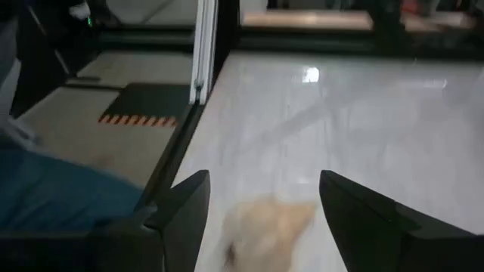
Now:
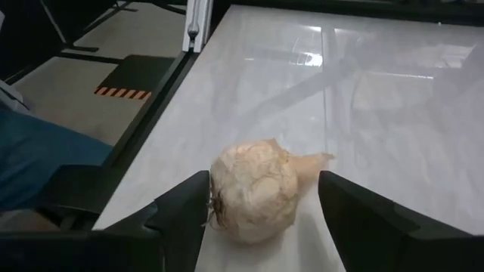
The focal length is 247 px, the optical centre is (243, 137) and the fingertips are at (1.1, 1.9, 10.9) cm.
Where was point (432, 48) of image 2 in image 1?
[410, 84]
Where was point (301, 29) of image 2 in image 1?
[294, 73]
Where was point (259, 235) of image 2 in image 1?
out of view
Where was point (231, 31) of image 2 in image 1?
[232, 80]
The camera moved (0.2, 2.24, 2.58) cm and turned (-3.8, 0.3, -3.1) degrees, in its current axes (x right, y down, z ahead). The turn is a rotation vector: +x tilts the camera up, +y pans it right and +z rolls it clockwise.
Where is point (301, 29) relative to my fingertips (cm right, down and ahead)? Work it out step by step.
In image 1: (294, 73)
Lens distortion: small
With the camera's turn undone = (294, 73) rotated by (3.8, -0.3, 3.1) degrees = (298, 58)
Disparity in y = 58 - 29 = 29 px
Pixels from centre = 58 - 137 = -79 px
Depth = (focal length × move down - pixels from centre × move ahead) / disparity = (247 × 2.24 - (-79) × 2.58) / 29 = (553.28 - (-203.82)) / 29 = 757.1 / 29 = 26.1 cm
Right of the camera = (x - centre x) × depth / focal length = (301 - 243) × 26.1 / 247 = 6.1 cm
Down from the camera = (y - centre y) × depth / focal length = (29 - 137) × 26.1 / 247 = -11.4 cm
From the fingertips = (right, down, depth) - fingertips = (6.1, -11.4, 26.1) - (1.1, 1.9, 10.9) = (5.0, -13.3, 15.2) cm
Between the fingers? no
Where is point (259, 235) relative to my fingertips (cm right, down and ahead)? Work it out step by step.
In image 1: out of view, so can't triangulate
Depth ≈ 9.0 cm
Right of the camera = (x - centre x) × depth / focal length = (259 - 243) × 9.0 / 247 = 0.6 cm
Down from the camera = (y - centre y) × depth / focal length = (235 - 137) × 9.0 / 247 = 3.6 cm
From the fingertips = (right, down, depth) - fingertips = (0.6, 3.6, 9.0) - (1.1, 1.9, 10.9) = (-0.5, 1.7, -1.9) cm
Between the fingers? yes
